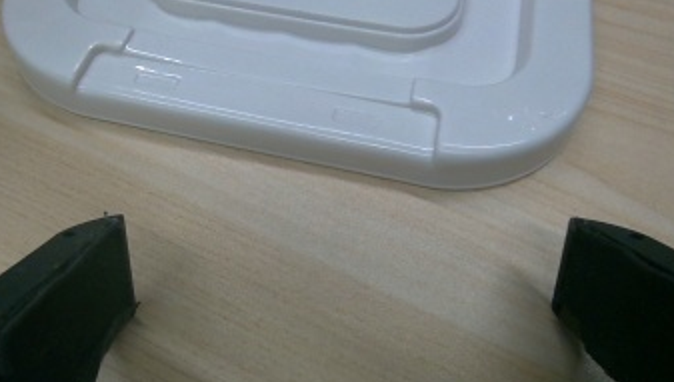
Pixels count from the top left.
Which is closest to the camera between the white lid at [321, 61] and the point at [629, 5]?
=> The white lid at [321, 61], I think.
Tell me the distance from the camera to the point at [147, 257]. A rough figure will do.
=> Maybe 10 cm.
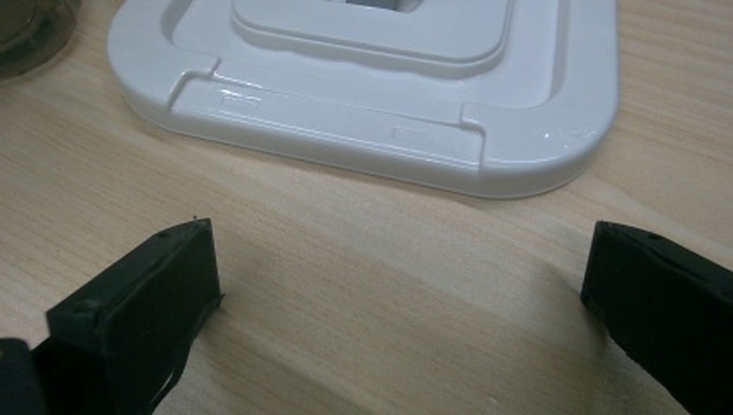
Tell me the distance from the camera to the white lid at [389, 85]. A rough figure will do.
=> Maybe 12 cm.
